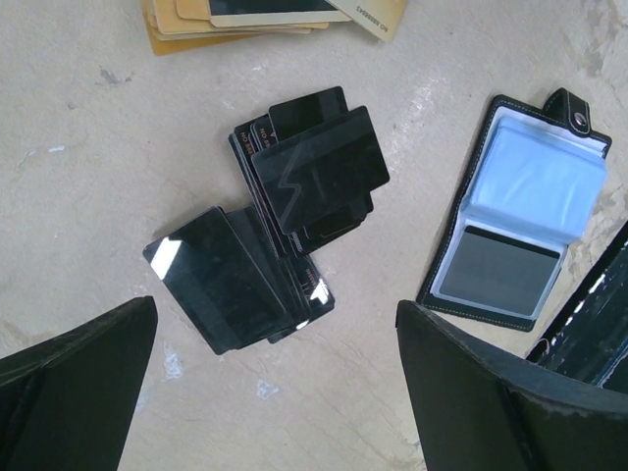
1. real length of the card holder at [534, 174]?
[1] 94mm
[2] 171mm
2
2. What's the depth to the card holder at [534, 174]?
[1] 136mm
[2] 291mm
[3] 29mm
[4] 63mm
2
